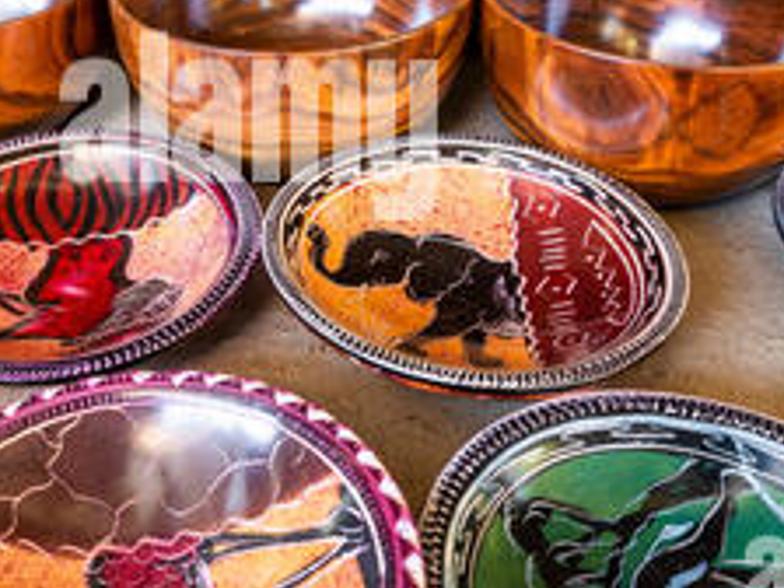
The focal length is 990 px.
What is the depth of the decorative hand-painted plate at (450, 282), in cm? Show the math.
Edge pixels: (262, 248), (688, 282)
Actual span: about 11.6 cm
Span in pixels = sqrt((688 - 262)^2 + (282 - 248)^2) = 427 px
Distance from the camera = focal length * actual span / span in pixels = 990 * 11.6 / 427 = 26.9 cm
